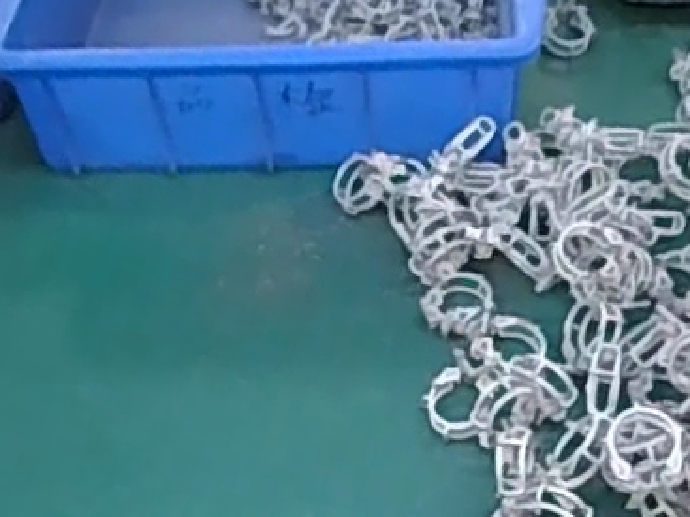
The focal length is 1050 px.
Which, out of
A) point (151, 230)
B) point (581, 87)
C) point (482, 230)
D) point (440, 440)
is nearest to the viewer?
point (440, 440)

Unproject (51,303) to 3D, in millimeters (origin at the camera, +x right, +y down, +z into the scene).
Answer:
(-127, 20, 455)

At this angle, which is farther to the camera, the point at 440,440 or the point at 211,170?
the point at 211,170

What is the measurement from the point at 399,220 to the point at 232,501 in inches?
5.68

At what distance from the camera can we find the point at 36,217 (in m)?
0.492

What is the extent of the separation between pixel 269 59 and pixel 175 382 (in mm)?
141

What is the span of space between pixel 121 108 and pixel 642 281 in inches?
9.35

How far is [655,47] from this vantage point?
54.6 cm

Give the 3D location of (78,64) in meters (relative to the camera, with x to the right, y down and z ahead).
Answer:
(-0.113, -0.081, 0.455)

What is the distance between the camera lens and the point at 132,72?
45.7 cm

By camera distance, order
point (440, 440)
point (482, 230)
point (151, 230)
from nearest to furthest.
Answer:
1. point (440, 440)
2. point (482, 230)
3. point (151, 230)

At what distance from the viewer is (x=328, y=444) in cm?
39.8

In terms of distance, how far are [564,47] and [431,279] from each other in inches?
6.76

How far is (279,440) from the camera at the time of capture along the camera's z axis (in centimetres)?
40.2

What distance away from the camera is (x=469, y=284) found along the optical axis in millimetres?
441

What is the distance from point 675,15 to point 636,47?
2.9 cm

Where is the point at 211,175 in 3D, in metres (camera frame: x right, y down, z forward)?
(-0.063, -0.038, 0.502)

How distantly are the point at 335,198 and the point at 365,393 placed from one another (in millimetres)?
107

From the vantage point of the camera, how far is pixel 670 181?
0.457 meters

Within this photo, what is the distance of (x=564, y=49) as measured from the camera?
0.541m

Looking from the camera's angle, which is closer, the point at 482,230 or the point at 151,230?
the point at 482,230

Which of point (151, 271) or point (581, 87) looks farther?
point (581, 87)

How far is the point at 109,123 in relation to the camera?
484 mm
